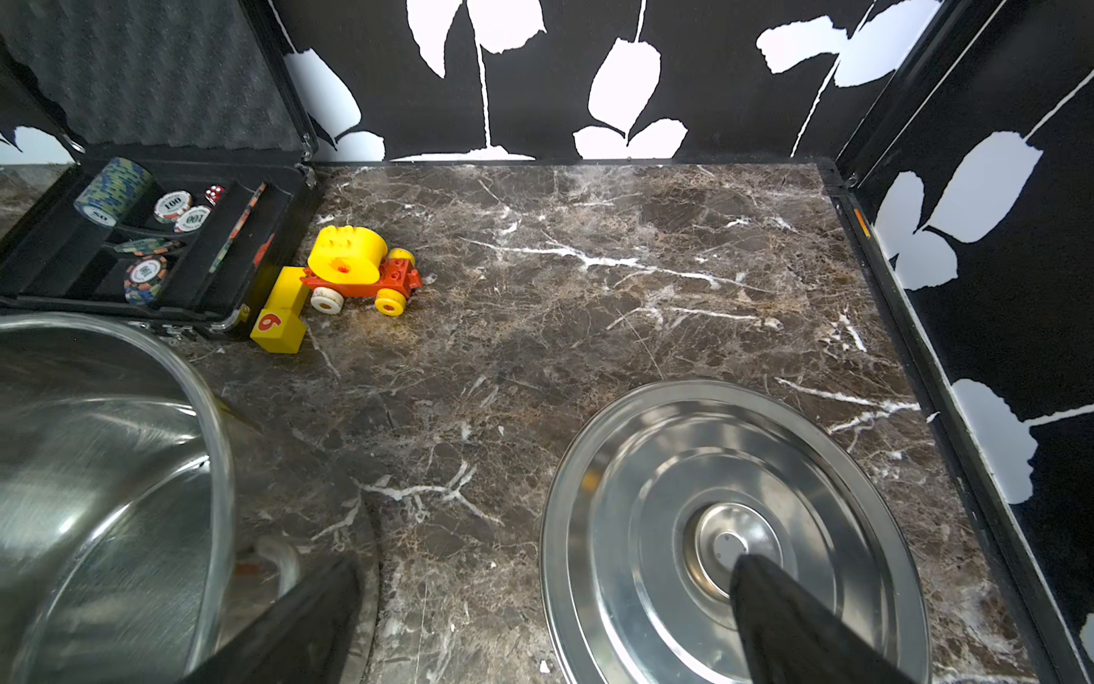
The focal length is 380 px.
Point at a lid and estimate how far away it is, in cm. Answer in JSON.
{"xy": [701, 476], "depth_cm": 28.9}
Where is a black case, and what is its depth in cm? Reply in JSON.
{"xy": [161, 84], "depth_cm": 40.0}
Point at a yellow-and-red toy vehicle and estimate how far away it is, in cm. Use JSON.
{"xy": [355, 267], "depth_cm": 34.8}
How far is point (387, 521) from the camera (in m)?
0.299
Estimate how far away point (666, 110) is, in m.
0.462
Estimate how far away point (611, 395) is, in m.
0.342
